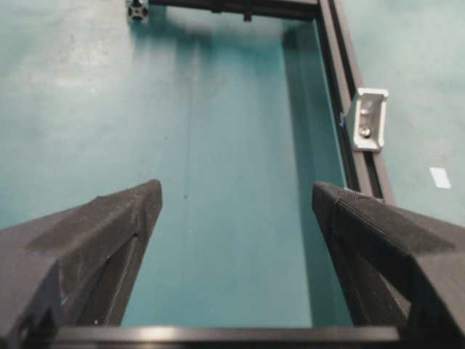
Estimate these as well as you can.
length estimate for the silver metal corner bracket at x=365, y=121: 3.8 cm
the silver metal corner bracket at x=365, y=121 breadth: 2.4 cm
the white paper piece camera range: 33.2 cm
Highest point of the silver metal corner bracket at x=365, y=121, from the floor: 6.3 cm
